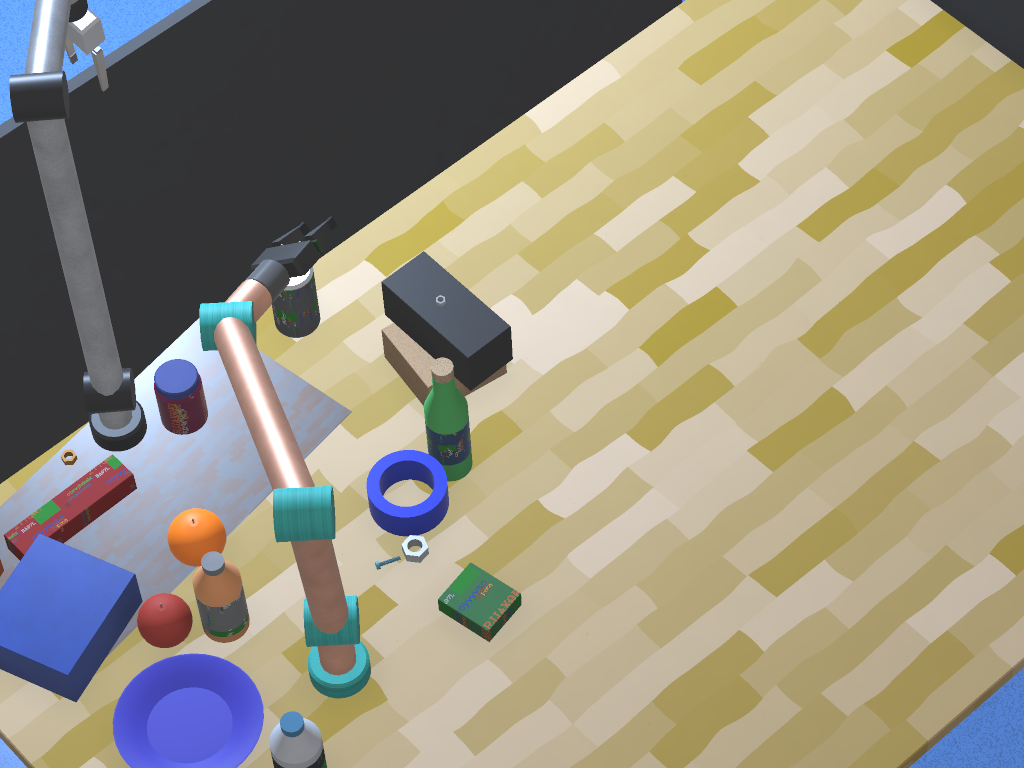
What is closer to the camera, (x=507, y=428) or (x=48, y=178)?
(x=48, y=178)

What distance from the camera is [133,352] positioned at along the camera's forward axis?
15.455 feet

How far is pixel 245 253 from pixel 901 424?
1.192 metres

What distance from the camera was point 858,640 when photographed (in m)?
3.925

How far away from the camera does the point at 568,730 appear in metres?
3.861

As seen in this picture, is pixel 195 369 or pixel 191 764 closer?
pixel 191 764

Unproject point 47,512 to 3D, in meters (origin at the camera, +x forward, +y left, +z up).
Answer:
(4.041, 0.636, -0.176)

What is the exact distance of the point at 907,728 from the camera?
384.6cm

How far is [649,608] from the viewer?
396.4cm

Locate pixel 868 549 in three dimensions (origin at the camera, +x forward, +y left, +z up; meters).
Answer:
(4.006, -0.484, -0.225)

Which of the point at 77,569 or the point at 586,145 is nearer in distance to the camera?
the point at 77,569

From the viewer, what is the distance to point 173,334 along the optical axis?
187.33 inches

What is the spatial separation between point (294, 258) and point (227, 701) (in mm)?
592

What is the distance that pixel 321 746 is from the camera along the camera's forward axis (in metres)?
3.741

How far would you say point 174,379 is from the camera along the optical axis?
408.5cm

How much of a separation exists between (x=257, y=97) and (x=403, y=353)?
59.5 centimetres

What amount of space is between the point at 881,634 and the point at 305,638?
76.9 cm

